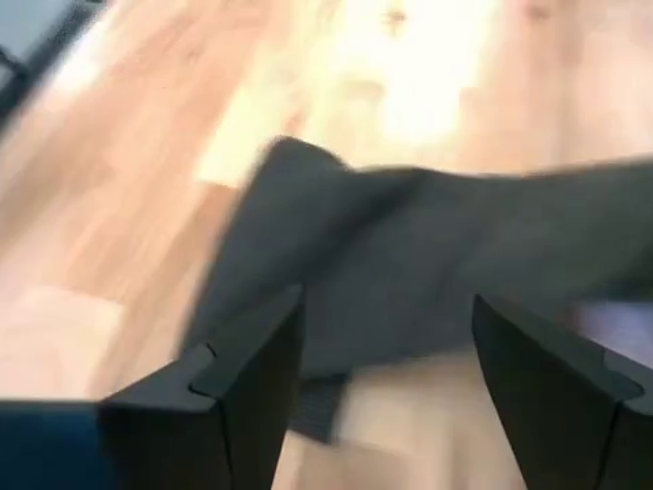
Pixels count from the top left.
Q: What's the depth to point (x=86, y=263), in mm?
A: around 208 mm
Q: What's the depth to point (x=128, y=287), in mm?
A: around 205 mm
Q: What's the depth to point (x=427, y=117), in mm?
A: around 278 mm
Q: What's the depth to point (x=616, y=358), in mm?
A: around 69 mm
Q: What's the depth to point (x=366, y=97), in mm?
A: around 280 mm
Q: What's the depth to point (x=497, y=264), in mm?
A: around 209 mm
